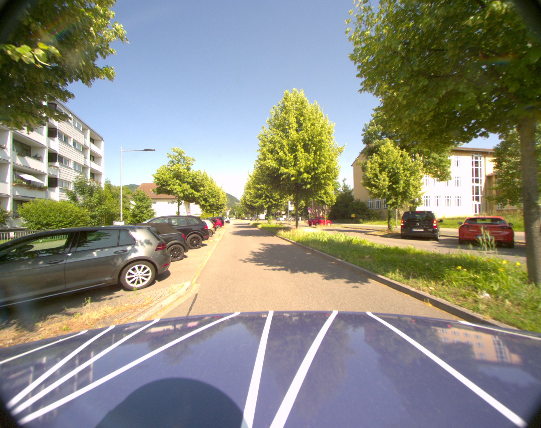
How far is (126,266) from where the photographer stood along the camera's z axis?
4.00 m

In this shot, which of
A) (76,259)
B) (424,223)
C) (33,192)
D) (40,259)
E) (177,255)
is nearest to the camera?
(76,259)

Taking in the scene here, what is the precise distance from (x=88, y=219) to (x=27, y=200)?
252 inches

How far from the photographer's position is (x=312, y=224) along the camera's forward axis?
2742 cm

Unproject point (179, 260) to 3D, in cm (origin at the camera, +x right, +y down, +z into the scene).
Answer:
(-334, 162, 687)

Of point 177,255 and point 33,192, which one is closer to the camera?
point 177,255

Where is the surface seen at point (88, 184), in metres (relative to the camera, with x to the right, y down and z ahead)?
(-16.74, -2.90, 17.36)

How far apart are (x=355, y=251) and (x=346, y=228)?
17237 millimetres

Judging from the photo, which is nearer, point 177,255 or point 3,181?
point 177,255

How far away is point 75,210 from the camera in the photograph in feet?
48.1

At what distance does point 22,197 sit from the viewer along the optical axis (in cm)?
1735

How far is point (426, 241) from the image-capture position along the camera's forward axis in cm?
1132

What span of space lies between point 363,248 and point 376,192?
9.03 m

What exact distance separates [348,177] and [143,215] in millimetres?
46532

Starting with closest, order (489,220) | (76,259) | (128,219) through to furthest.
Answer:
(76,259) < (489,220) < (128,219)

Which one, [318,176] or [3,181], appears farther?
[3,181]

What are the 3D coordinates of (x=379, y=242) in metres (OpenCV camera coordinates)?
(6.13, 1.51, 10.78)

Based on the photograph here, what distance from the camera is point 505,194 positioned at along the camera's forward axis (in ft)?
78.2

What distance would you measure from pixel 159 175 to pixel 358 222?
29.0m

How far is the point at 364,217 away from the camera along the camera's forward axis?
3053 cm

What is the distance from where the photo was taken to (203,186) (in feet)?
41.4

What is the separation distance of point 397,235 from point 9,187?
30.5m

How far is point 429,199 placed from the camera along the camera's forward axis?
1287 inches
